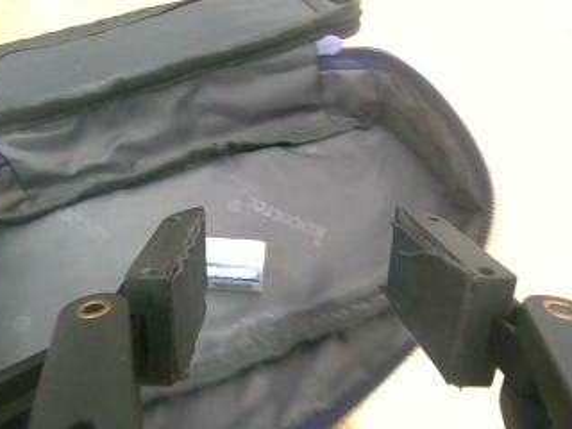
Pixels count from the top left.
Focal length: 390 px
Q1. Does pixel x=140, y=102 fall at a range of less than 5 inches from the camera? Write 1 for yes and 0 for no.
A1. 0

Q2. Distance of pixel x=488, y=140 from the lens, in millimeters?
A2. 204 millimeters

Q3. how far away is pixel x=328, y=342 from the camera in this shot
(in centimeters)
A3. 13.7 centimeters

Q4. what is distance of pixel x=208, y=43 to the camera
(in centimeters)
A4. 18.4 centimeters

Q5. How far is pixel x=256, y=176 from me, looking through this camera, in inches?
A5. 7.1 inches

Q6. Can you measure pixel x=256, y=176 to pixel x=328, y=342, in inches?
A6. 3.2 inches

